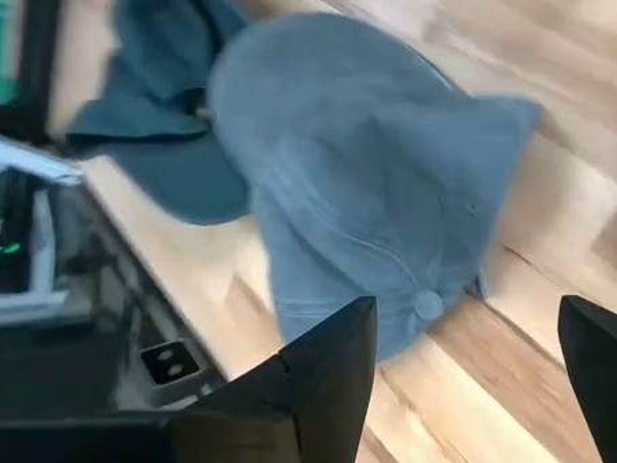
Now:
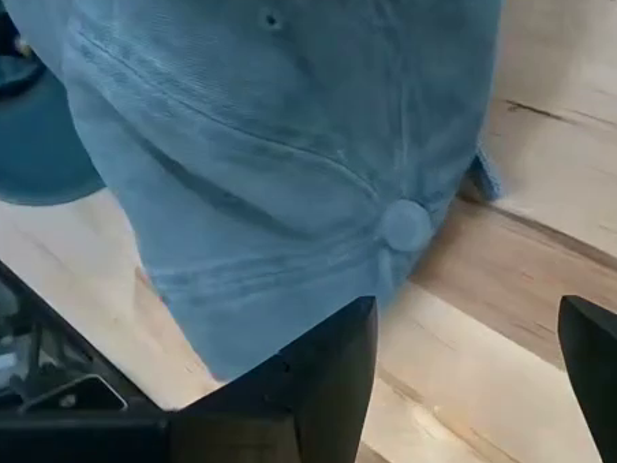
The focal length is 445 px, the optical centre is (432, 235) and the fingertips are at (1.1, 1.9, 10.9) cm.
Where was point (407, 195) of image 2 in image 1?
[433, 287]
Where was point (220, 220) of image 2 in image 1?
[320, 275]
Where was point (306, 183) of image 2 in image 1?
[375, 264]
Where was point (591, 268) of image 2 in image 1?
[532, 353]
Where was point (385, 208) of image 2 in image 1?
[418, 291]
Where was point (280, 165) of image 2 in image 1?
[363, 252]
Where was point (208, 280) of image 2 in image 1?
[309, 310]
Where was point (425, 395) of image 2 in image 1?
[418, 406]
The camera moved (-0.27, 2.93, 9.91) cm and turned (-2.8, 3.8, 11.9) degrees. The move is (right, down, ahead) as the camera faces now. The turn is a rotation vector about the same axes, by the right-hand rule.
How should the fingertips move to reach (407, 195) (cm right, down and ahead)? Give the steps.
In image 1: (433, 287)
Lens distortion: small
With the camera's turn undone = (433, 287) rotated by (2.8, -3.8, -11.9) degrees = (412, 267)
Shift in y = 267 − 195 = 72 px
Pixels from centre = 267 − 235 = 32 px
Depth = (focal length × move down − pixels from centre × move ahead) ÷ shift = (445 × 2.93 − 32 × 9.91) ÷ 72 = (1303.85 − 317.12) ÷ 72 = 986.73 ÷ 72 = 13.7 cm
Right of the camera = (x − centre x) × depth ÷ focal length = (407 − 432) × 13.7 ÷ 445 = -0.8 cm
Down from the camera = (y − centre y) × depth ÷ focal length = (195 − 235) × 13.7 ÷ 445 = -1.2 cm
Offset = (right, down, depth) − fingertips = (-0.8, -1.2, 13.7) − (1.1, 1.9, 10.9) = (-1.9, -3.1, 2.8) cm
Between the fingers? no
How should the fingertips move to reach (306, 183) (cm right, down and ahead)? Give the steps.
In image 1: (375, 264)
Lens distortion: small
With the camera's turn undone = (375, 264) rotated by (2.8, -3.8, -11.9) degrees = (350, 257)
Shift in y = 257 − 183 = 74 px
Pixels from centre = 257 − 235 = 22 px
Depth = (focal length × move down − pixels from centre × move ahead) ÷ shift = (445 × 2.93 − 22 × 9.91) ÷ 74 = (1303.85 − 218.02) ÷ 74 = 1085.83 ÷ 74 = 14.7 cm
Right of the camera = (x − centre x) × depth ÷ focal length = (306 − 432) × 14.7 ÷ 445 = -4.2 cm
Down from the camera = (y − centre y) × depth ÷ focal length = (183 − 235) × 14.7 ÷ 445 = -1.7 cm
Offset = (right, down, depth) − fingertips = (-4.2, -1.7, 14.7) − (1.1, 1.9, 10.9) = (-5.3, -3.6, 3.8) cm
Between the fingers? no
